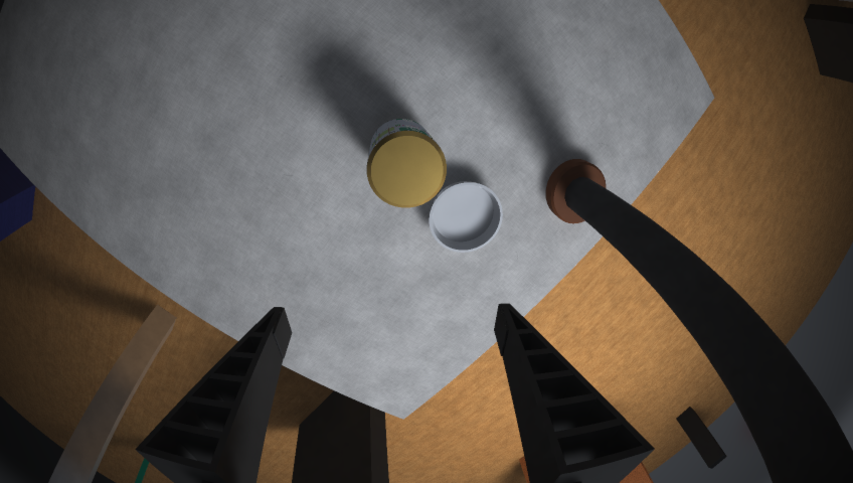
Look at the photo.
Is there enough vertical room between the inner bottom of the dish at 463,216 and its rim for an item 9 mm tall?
Yes.
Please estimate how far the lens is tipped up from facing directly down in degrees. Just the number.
27
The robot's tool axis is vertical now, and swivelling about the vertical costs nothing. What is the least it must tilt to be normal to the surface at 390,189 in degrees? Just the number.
0
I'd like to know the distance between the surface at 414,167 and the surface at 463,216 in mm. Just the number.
158
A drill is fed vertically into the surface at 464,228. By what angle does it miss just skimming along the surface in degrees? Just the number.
90
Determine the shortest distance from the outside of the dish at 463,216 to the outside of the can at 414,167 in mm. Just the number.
32
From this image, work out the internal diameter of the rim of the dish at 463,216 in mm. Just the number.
89
